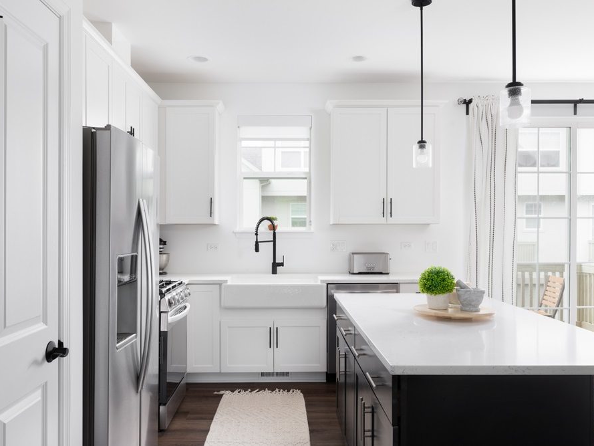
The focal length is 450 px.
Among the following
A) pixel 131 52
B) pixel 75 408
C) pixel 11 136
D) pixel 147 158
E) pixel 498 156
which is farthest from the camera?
pixel 498 156

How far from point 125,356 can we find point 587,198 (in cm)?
455

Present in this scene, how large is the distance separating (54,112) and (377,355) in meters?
1.48

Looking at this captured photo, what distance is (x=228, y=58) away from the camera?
387 cm

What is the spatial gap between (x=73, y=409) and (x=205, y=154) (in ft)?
9.08

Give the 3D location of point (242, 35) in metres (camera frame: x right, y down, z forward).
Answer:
(-0.41, -1.41, 3.41)

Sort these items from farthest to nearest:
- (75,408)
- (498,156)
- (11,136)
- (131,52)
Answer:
(498,156)
(131,52)
(75,408)
(11,136)

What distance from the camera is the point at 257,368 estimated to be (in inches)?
155

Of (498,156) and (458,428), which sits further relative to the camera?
(498,156)

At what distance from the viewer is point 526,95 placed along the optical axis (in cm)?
184

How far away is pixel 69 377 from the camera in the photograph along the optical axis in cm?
172

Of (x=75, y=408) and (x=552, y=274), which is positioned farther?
(x=552, y=274)

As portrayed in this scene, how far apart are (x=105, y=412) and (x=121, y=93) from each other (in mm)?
2183

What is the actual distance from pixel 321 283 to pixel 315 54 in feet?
6.37

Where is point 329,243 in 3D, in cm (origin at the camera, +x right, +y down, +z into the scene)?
(33, 20, 455)

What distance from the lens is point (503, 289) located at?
438 cm

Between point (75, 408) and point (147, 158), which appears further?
point (147, 158)

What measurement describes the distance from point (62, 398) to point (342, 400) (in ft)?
5.38

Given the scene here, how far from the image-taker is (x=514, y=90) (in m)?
1.83

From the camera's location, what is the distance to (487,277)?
173 inches

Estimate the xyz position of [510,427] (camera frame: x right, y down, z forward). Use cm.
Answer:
(71, 68, 153)

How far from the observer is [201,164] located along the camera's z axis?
417 cm

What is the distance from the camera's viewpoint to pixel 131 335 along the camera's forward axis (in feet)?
6.87
